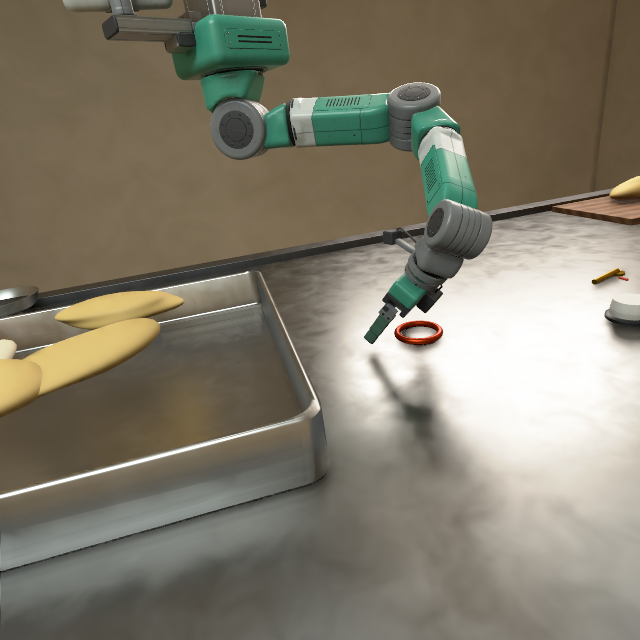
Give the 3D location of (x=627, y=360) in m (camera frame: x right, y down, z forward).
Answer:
(0.449, 0.059, 0.627)

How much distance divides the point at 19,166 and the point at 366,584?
403.6 centimetres

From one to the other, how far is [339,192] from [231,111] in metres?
3.239

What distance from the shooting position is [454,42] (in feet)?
12.353

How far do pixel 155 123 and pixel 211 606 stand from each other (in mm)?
3771

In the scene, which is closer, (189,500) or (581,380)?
(189,500)

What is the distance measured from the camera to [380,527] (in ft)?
1.373

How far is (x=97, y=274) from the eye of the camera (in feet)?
12.245

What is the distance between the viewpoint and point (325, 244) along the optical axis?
1426mm

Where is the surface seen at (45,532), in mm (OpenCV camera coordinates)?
(-268, 207, 418)

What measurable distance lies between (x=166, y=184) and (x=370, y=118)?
10.496ft

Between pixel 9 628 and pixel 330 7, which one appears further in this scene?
pixel 330 7

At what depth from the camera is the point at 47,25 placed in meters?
3.063

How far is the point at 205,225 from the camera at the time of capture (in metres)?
3.805

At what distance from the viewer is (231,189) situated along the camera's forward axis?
12.305 feet

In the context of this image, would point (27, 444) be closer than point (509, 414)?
No

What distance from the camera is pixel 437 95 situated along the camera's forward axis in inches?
31.30

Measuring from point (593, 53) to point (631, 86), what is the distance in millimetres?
483

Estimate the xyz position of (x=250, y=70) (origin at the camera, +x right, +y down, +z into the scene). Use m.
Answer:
(-0.135, -0.485, 0.834)

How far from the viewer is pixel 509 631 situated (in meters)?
0.321

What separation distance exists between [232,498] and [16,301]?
1.042 meters

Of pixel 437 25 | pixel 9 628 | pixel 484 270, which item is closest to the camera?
pixel 9 628

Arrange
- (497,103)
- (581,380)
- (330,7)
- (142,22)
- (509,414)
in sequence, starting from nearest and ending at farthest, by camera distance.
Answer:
(509,414) < (581,380) < (142,22) < (330,7) < (497,103)
